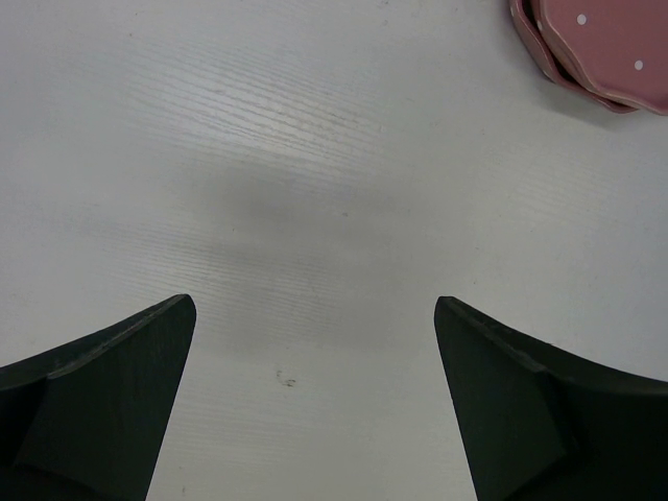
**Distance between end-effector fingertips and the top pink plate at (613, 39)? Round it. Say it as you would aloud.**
Ten inches.

